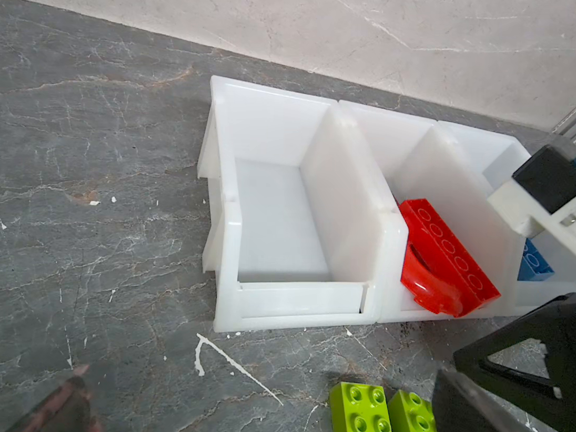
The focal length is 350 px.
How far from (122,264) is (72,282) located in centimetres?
3.2

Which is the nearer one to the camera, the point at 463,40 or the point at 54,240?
the point at 54,240

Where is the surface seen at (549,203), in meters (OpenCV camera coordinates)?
(0.148, -0.007, 0.212)

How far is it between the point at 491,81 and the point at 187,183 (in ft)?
1.964

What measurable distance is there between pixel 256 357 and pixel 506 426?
188 mm

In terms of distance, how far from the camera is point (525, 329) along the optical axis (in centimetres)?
21.2

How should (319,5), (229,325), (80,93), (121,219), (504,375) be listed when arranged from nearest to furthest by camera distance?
(229,325) < (504,375) < (121,219) < (80,93) < (319,5)

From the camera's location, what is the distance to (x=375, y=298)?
0.830 ft

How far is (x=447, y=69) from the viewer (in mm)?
608

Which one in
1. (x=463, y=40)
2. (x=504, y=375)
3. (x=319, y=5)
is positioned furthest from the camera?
(x=463, y=40)

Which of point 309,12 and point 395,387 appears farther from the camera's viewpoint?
point 309,12

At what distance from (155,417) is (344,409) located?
11.4 cm

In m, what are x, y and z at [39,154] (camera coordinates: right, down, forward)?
(-0.202, -0.047, 0.272)

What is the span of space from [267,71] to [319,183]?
22.5 cm

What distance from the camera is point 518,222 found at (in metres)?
0.222

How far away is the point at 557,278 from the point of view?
36.4 centimetres

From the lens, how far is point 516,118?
72.7cm

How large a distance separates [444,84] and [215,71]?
1.363 ft

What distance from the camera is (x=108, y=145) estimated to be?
30.2 cm

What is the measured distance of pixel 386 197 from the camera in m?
0.261

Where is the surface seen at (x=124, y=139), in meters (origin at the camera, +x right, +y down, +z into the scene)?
(-0.150, -0.067, 0.313)

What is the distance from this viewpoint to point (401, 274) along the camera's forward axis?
0.261 metres

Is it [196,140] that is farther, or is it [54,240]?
[196,140]
